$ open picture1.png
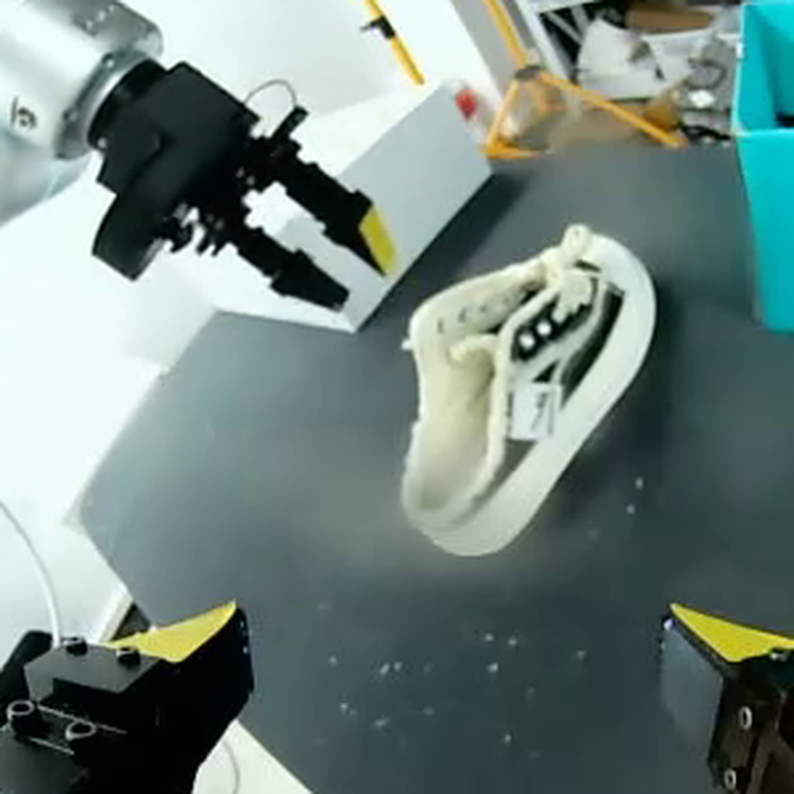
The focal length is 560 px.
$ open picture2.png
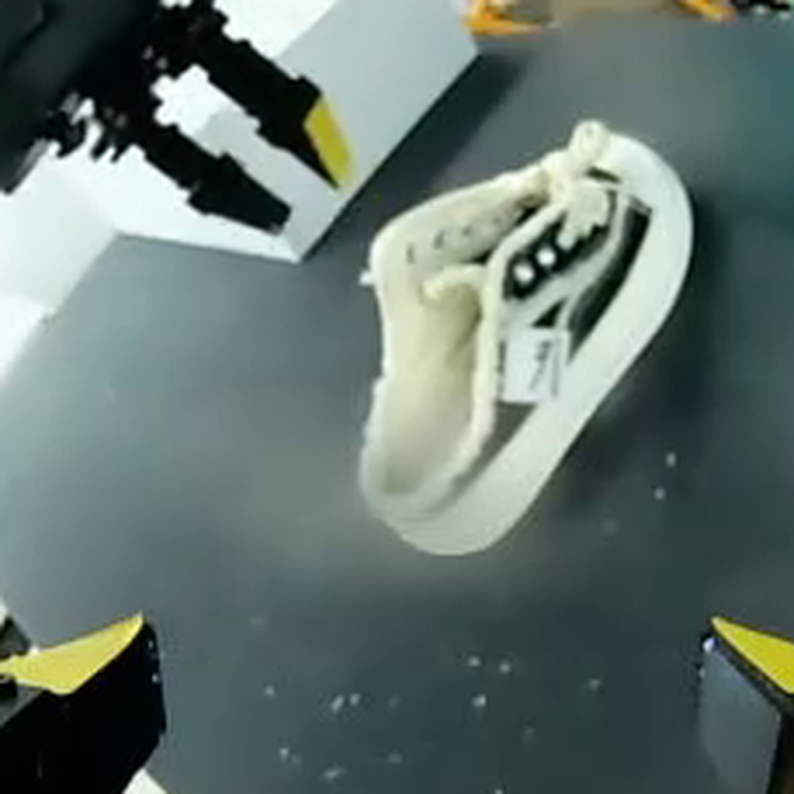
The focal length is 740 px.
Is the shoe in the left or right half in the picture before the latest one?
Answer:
Right
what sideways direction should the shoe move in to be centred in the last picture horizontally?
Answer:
Left
